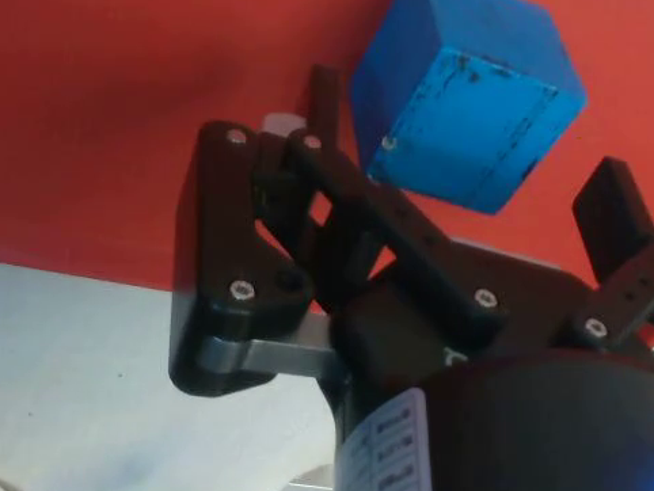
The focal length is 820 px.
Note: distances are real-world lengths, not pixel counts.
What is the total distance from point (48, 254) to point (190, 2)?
0.123 m

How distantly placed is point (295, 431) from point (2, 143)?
218 mm

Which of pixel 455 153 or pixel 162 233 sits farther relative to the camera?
pixel 162 233

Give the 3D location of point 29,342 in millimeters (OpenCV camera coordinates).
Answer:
(-136, 44, 383)

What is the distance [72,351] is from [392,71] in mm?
226

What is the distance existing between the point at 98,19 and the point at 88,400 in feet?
0.713

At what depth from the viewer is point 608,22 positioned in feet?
0.909

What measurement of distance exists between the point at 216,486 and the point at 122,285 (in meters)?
0.145

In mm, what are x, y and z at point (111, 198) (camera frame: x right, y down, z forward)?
(-82, -18, 319)

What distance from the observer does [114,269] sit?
33.2 cm

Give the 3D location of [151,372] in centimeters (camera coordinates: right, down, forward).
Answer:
(-8.5, 6.2, 40.4)

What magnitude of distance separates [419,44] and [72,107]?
129 millimetres

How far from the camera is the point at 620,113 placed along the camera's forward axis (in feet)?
1.002

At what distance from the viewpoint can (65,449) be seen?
1.454ft

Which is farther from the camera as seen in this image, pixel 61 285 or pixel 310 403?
pixel 310 403

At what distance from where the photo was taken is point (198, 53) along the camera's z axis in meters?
0.276

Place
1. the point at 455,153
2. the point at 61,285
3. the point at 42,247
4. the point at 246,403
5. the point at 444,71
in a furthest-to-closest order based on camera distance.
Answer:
the point at 246,403 → the point at 61,285 → the point at 42,247 → the point at 455,153 → the point at 444,71

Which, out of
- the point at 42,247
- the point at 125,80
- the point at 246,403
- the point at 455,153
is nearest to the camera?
the point at 455,153

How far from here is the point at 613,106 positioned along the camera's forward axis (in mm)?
303

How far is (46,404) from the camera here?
16.42 inches

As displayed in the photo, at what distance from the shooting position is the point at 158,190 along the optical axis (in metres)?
0.318

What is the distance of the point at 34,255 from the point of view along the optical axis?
0.325 meters
